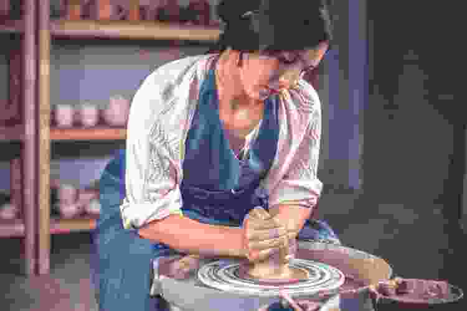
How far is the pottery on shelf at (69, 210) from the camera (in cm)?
270.5
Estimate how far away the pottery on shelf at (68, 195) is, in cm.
272.5
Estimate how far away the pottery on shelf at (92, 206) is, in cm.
273.6
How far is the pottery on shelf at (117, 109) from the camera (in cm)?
277.7
